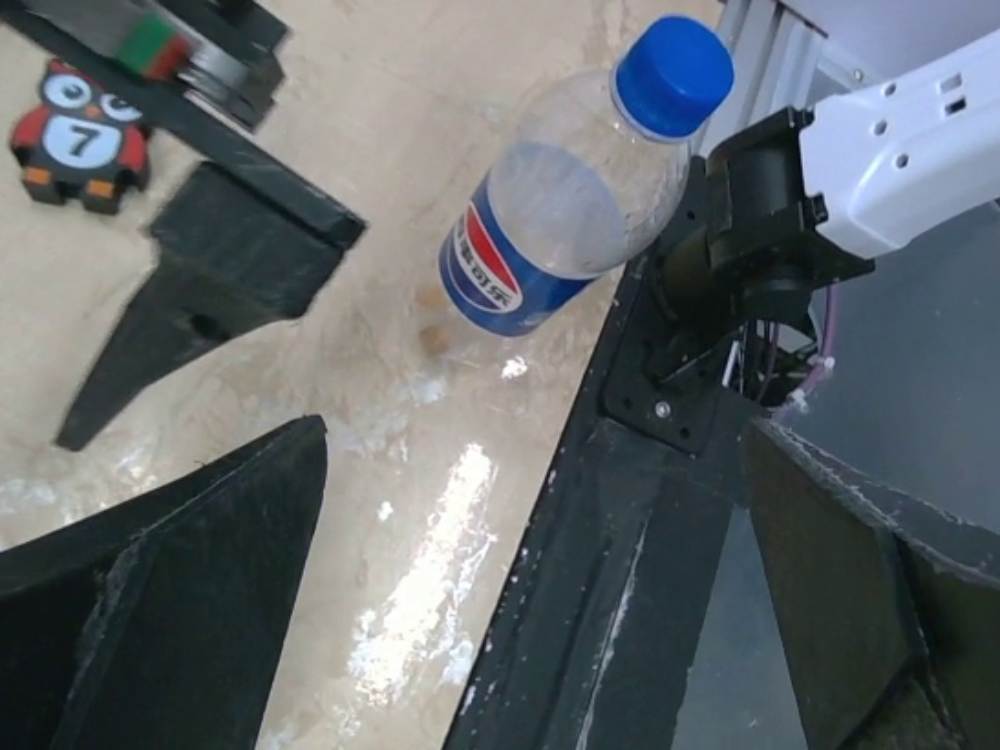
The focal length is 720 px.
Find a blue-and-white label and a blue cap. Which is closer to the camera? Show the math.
Blue-and-white label: at (496, 288), depth ≈ 29.6 cm
Blue cap: at (675, 74), depth ≈ 19.5 cm
Depths: 19.5 < 29.6
Closer: blue cap
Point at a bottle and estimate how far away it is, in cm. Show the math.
Location: (585, 183)
Opposite edges: (504, 150), (650, 242)
Span in pixels = √((650 - 504)² + (242 - 150)²) = 173 px
True span ≈ 6.1 cm
Distance = focal length × true span / span in pixels = 720 × 6.1 / 173 = 25.4 cm
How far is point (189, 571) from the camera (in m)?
0.09
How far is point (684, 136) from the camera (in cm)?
21.2
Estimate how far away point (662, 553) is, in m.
0.40
